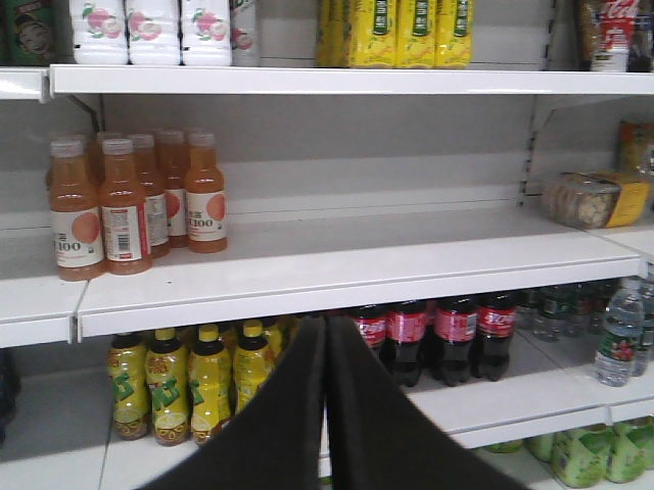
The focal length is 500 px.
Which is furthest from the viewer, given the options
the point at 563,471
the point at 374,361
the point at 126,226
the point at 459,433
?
the point at 563,471

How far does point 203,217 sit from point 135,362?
24.9 centimetres

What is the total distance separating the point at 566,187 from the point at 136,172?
2.596 feet

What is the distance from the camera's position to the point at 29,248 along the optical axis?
0.843 m

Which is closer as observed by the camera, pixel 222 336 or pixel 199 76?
pixel 199 76

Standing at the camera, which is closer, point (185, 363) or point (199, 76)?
point (199, 76)

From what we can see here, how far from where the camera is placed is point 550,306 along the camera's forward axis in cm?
113.9

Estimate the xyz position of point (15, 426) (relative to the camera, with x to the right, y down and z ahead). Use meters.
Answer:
(-0.520, 0.331, 0.858)

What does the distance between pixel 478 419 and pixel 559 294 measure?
385mm

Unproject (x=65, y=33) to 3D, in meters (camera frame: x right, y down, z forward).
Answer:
(-0.411, -0.314, 0.811)

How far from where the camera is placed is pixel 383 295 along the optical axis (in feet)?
2.443

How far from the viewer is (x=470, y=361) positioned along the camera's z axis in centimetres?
100.8

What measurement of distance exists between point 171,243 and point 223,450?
2.703 ft

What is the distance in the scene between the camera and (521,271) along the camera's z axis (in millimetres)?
804

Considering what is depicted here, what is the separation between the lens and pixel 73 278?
0.722m

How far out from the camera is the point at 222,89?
0.582m

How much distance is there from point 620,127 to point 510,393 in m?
0.659

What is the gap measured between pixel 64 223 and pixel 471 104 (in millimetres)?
792

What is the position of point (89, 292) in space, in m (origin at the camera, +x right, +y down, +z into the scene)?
(-0.319, 0.085, 0.691)

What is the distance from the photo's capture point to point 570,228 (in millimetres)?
1003

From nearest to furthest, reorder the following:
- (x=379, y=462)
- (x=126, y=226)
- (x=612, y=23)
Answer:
(x=379, y=462) < (x=126, y=226) < (x=612, y=23)

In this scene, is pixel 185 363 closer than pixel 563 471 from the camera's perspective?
Yes

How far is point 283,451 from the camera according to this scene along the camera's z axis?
6.6 centimetres
